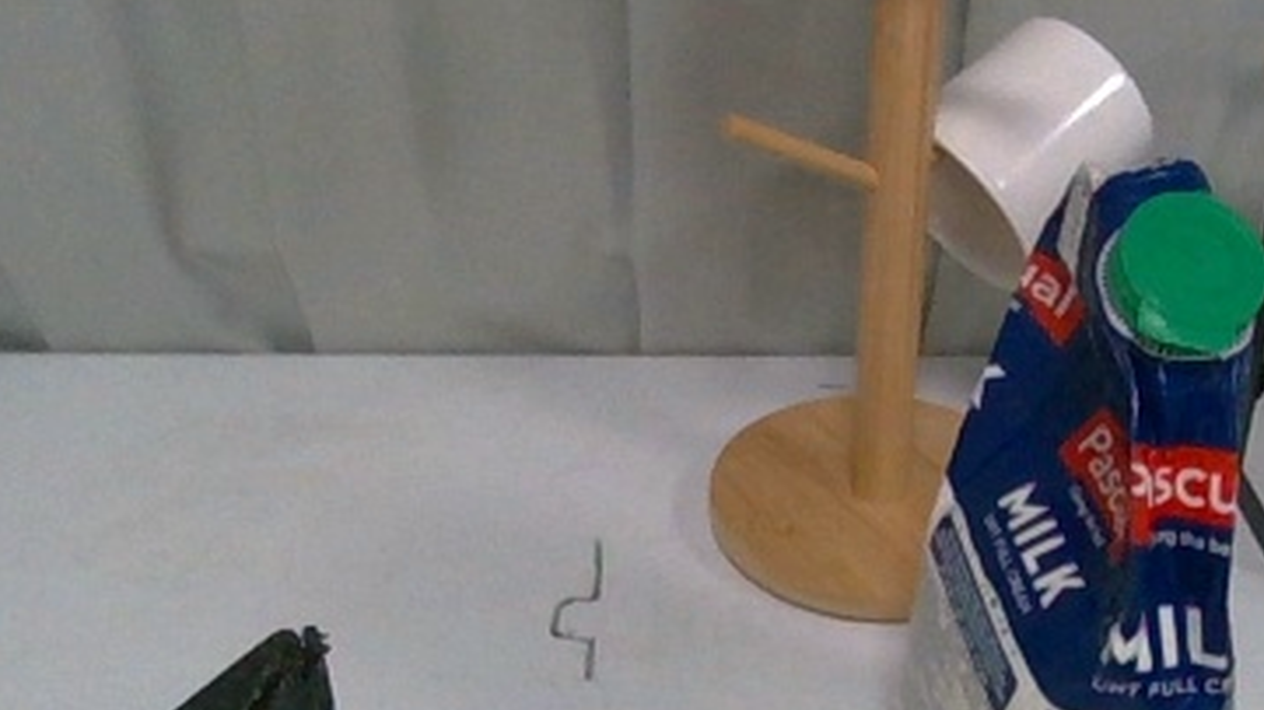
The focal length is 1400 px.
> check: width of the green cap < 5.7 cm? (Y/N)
Y
